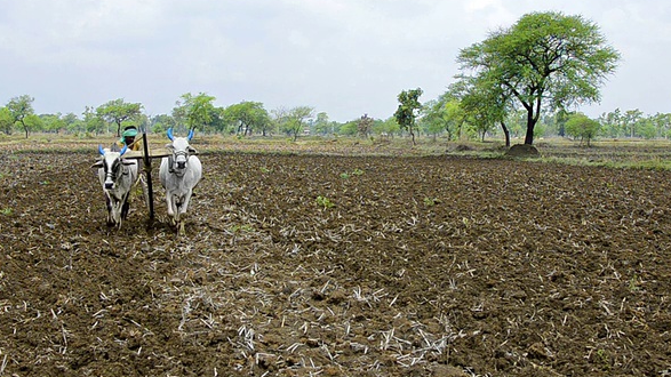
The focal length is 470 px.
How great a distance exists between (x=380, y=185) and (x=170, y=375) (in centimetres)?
1111

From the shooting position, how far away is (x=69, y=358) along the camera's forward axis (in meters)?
4.45

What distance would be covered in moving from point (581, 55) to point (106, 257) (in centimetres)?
3086

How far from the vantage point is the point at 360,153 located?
33556mm

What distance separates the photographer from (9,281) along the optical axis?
6137 mm

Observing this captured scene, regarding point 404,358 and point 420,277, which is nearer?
point 404,358

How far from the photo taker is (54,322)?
199 inches

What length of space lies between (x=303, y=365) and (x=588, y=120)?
192ft

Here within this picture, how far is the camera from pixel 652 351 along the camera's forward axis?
468 cm

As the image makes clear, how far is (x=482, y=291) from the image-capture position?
6.15 m

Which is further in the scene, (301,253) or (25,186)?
(25,186)

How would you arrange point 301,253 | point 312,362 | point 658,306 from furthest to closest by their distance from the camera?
point 301,253
point 658,306
point 312,362

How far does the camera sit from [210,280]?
6674mm

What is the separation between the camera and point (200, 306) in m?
5.74

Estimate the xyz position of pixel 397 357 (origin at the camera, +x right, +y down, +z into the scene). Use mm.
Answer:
(614, 1677, 4654)

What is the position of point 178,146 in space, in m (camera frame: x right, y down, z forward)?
(-2.85, -0.76, 8.54)

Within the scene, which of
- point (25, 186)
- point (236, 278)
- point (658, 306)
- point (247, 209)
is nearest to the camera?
point (658, 306)

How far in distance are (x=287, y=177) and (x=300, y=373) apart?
12631mm

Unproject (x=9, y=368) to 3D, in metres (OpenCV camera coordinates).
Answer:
(-2.95, 1.63, 4.25)

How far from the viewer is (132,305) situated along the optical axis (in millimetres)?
5697

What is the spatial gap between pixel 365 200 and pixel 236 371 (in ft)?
26.4

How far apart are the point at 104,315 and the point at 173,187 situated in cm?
379

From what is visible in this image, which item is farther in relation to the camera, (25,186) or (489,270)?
(25,186)
